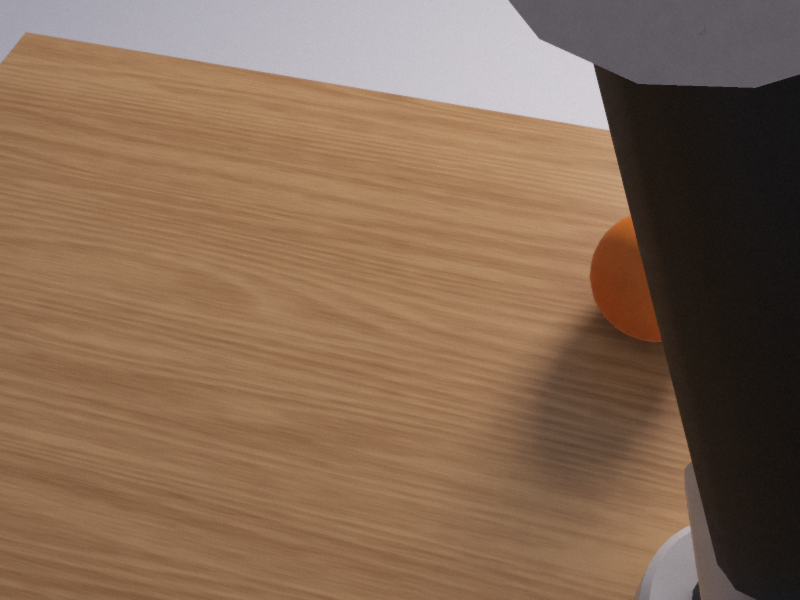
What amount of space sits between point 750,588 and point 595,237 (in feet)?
1.047

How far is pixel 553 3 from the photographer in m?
0.148

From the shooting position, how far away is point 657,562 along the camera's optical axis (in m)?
0.475

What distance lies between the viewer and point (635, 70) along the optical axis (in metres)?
0.157

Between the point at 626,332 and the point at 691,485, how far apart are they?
0.524 feet

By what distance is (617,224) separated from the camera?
577 millimetres

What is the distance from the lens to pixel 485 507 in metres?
0.531

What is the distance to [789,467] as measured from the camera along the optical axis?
0.920ft

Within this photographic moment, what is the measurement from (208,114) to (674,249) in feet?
1.828

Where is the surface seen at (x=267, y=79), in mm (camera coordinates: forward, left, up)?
(752, 101, 168)

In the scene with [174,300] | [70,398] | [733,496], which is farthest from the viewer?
[174,300]

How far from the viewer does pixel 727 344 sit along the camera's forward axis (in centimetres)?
24.1

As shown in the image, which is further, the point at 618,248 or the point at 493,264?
the point at 493,264

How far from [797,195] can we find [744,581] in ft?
0.715

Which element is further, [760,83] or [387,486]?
[387,486]

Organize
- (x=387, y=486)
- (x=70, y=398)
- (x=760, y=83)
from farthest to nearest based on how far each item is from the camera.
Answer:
1. (x=70, y=398)
2. (x=387, y=486)
3. (x=760, y=83)

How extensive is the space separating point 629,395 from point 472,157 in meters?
0.216

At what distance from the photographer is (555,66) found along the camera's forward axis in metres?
2.000

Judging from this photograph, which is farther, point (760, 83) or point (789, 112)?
point (789, 112)

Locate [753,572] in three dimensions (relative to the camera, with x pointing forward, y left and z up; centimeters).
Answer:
(35.2, -12.6, -9.7)

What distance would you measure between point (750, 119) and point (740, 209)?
2.5 centimetres

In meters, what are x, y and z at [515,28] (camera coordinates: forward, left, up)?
(2.078, -0.244, 0.572)

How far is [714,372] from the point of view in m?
0.257
